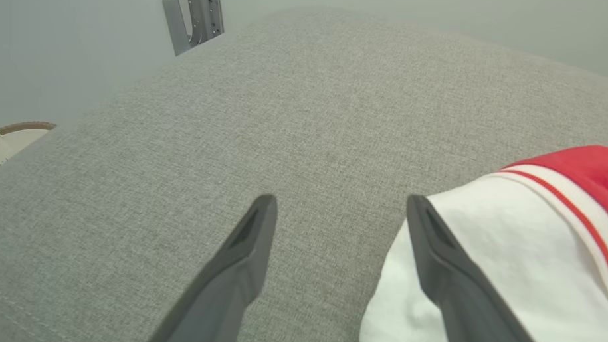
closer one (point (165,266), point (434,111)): point (165,266)
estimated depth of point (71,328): 6 inches
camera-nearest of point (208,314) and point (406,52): point (208,314)
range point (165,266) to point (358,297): 4 inches
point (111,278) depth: 6 inches
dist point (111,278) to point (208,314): 4 inches
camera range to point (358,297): 6 inches
